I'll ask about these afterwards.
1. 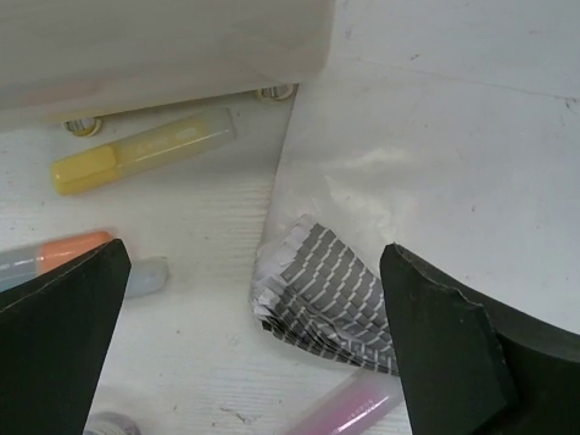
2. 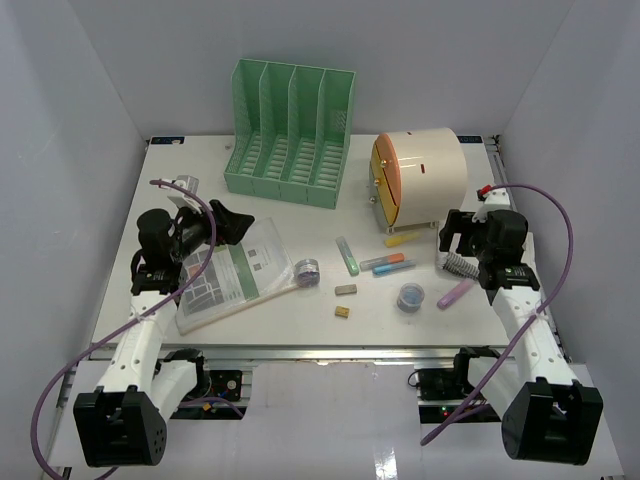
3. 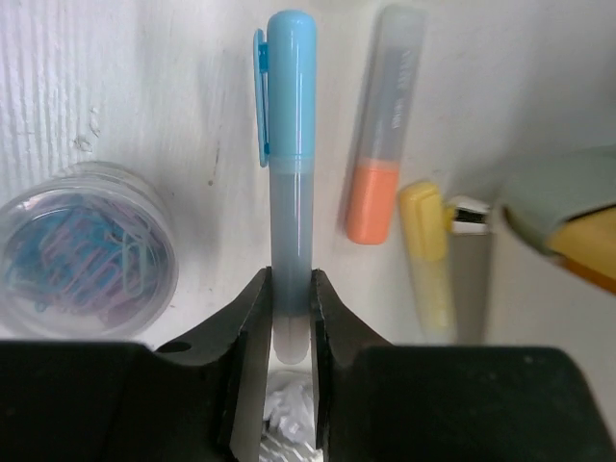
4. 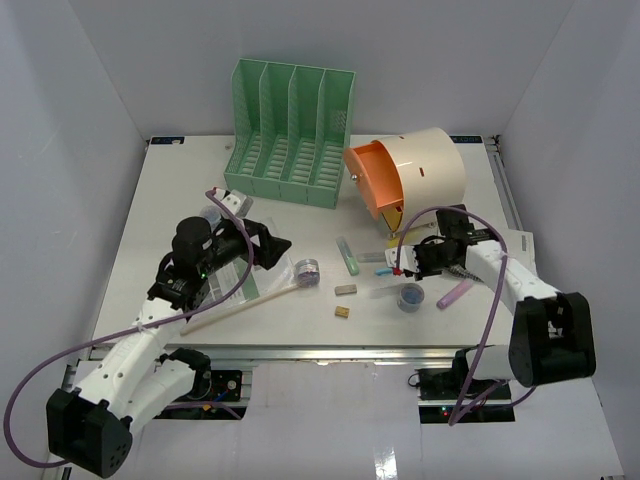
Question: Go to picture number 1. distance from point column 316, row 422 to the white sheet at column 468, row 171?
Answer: That's roughly 17.2 cm.

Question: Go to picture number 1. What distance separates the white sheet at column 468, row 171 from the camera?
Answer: Its depth is about 28.8 cm.

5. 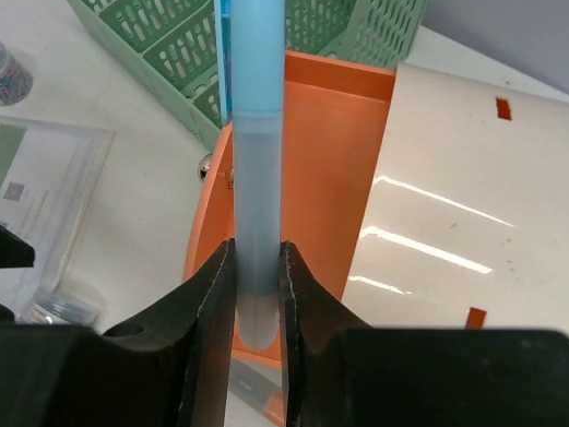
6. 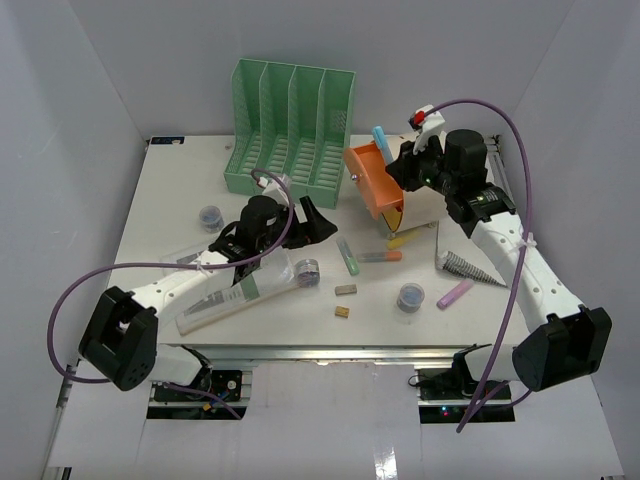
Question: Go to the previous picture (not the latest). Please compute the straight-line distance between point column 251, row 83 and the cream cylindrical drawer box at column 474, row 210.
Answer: Straight line: 12.3 cm.

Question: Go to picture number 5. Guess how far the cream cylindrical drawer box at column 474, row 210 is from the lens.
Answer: Its depth is about 18.6 cm.

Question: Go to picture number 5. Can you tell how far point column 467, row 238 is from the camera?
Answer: The depth is 18.4 cm.

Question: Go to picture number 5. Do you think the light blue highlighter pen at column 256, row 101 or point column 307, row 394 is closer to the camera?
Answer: Point column 307, row 394 is nearer.

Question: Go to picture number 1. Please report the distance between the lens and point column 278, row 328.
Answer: Estimated at 26.4 cm.

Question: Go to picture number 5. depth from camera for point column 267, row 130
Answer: I'd estimate 11.6 cm.

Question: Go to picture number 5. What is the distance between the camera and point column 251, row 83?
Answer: I'd estimate 10.9 cm.

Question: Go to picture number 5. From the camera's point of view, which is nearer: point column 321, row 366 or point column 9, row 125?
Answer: Point column 321, row 366 is the nearer one.

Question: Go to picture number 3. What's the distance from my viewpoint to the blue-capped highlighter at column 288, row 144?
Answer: About 11.2 cm.

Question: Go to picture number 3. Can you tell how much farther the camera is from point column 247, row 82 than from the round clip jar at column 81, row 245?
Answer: Approximately 4.2 cm.

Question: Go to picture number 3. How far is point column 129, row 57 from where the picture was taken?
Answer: 15.4 cm.

